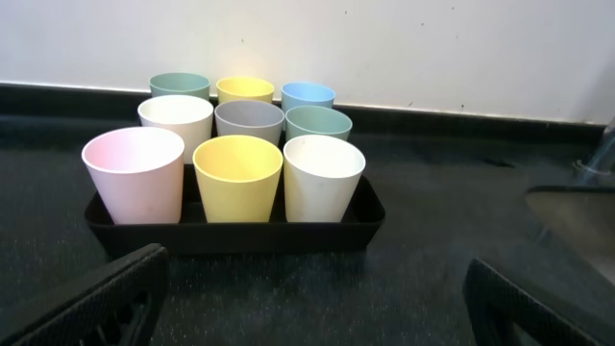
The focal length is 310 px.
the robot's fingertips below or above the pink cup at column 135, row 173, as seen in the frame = Below.
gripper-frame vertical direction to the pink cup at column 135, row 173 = Down.
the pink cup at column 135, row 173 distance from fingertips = 17.9 centimetres.
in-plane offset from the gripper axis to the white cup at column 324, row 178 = 0.9 centimetres right, 4.1 centimetres down.
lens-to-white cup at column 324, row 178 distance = 25.1 centimetres.
